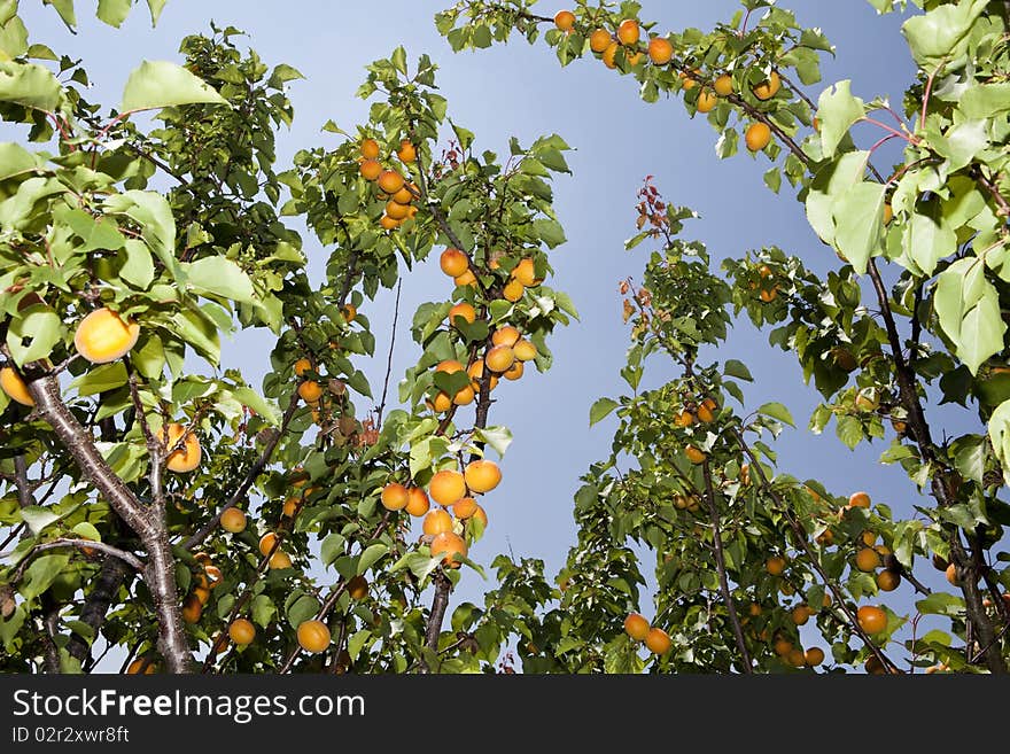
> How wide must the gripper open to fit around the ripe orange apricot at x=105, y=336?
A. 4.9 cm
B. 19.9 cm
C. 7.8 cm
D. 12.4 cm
A
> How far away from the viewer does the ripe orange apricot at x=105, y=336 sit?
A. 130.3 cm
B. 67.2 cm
B
